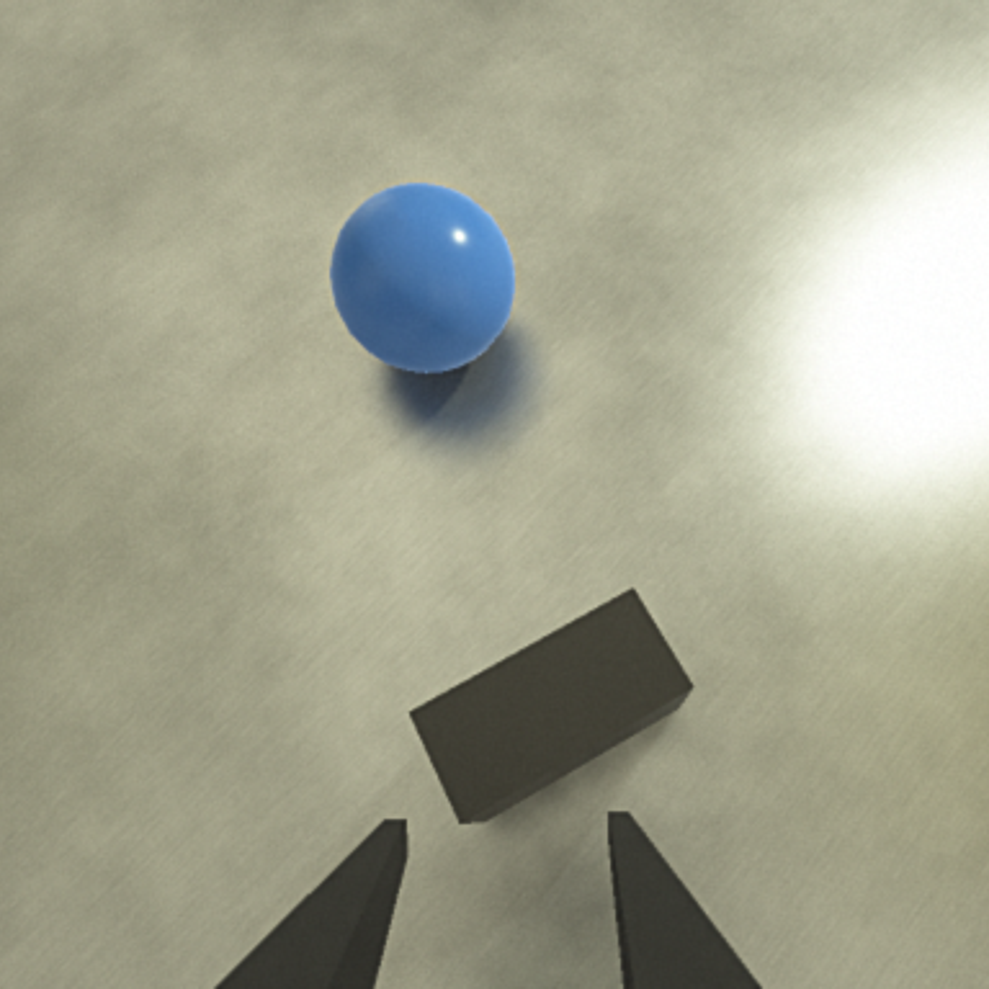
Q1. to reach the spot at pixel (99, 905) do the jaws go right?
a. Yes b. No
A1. b

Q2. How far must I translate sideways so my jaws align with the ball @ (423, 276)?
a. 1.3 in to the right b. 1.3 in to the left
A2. b

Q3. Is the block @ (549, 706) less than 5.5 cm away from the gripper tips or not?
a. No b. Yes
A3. a

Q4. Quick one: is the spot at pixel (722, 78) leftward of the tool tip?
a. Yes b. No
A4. b

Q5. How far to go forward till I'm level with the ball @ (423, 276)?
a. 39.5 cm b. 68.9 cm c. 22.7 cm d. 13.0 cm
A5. d

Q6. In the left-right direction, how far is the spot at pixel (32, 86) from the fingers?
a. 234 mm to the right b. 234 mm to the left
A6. b

